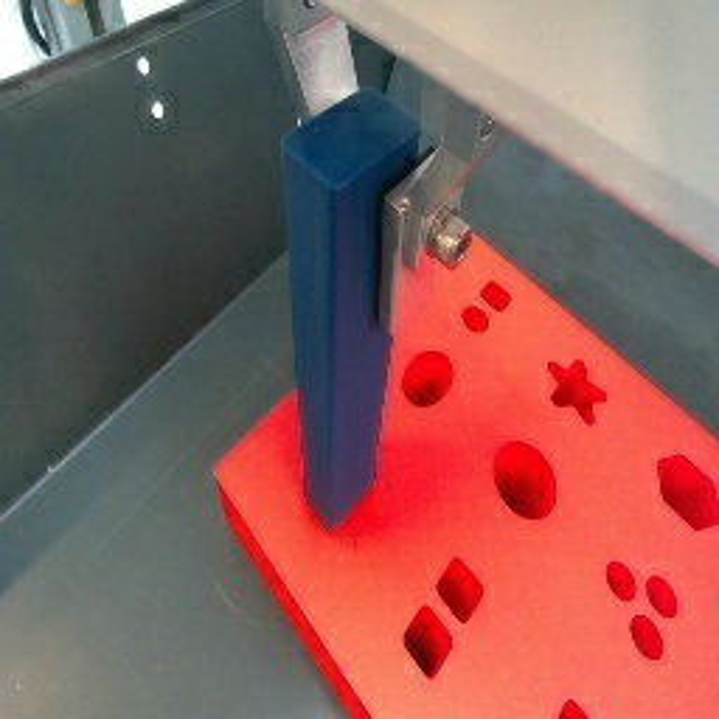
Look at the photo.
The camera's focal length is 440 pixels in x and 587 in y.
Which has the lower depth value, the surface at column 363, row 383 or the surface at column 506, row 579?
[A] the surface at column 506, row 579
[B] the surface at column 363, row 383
[B] the surface at column 363, row 383
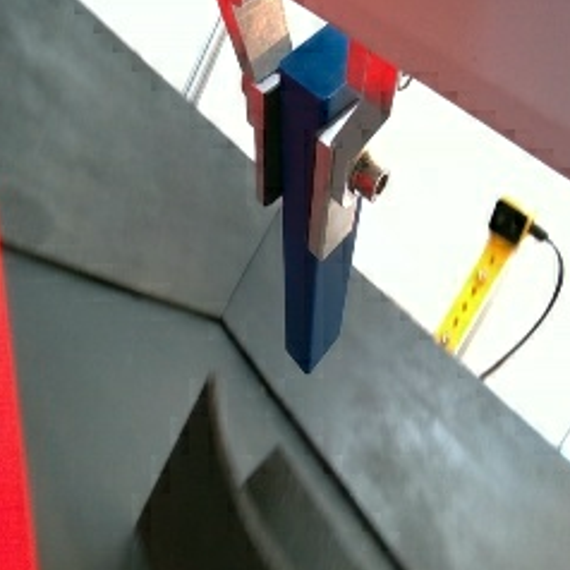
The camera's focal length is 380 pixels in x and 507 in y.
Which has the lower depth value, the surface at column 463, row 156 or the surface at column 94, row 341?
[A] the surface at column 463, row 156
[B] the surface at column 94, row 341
[B] the surface at column 94, row 341
